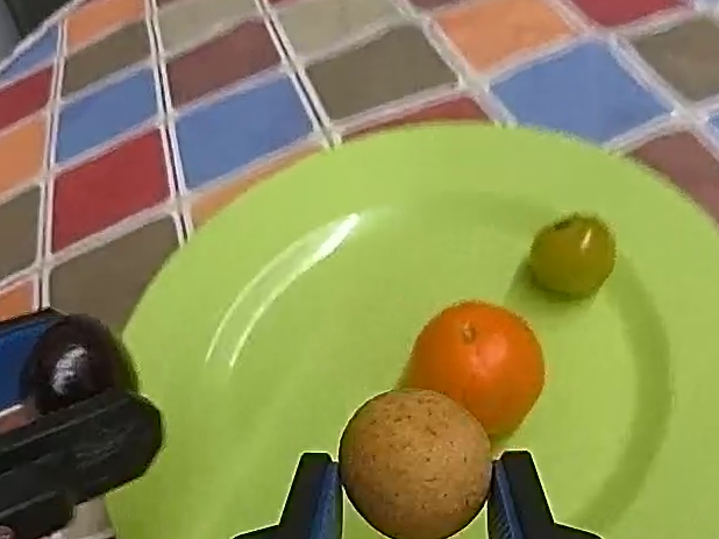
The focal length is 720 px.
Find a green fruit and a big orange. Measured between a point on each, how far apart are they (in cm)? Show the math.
Green fruit: pixel (575, 252), depth ≈ 23.0 cm
Big orange: pixel (477, 352), depth ≈ 20.1 cm
Gap across the image ≈ 4.5 cm
Depth gap = 23.0 - 20.1 = 2.9 cm
Straight-line distance = √(gap across the image² + depth gap²) = √(4.5² + 2.9²) = 5.4 cm
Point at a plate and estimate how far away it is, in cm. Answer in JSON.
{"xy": [290, 310], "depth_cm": 26.1}
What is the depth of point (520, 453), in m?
0.120
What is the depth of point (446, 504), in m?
0.113
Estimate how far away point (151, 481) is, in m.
0.211
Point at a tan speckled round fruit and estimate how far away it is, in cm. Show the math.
Location: (413, 452)
Edge pixels: (340, 465), (490, 465)
Apparent size = 490 - 340 = 150 px
True size ≈ 2.5 cm
Distance = focal length × true size / apparent size = 720 × 2.5 / 150 = 12.0 cm
